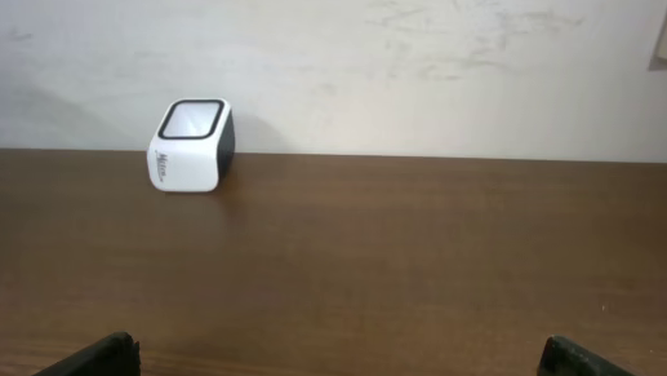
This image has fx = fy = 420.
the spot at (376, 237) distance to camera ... 44 centimetres
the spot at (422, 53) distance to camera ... 56 centimetres
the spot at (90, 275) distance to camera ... 39 centimetres
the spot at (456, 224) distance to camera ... 45 centimetres
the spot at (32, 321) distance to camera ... 34 centimetres
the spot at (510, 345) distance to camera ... 30 centimetres
